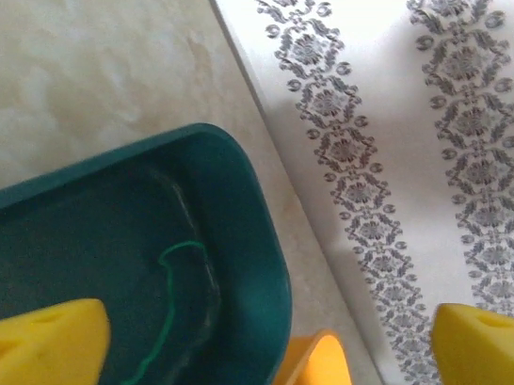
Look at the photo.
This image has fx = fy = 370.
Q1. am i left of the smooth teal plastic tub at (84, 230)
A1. No

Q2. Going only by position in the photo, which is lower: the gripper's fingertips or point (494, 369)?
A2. Point (494, 369)

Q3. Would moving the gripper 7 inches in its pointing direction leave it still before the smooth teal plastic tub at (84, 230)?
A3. No

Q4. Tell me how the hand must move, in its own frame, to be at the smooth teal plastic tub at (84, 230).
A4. 4.0 inches to the left; 1.6 inches down; 4.1 inches forward

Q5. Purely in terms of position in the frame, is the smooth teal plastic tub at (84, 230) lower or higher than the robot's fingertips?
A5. Higher

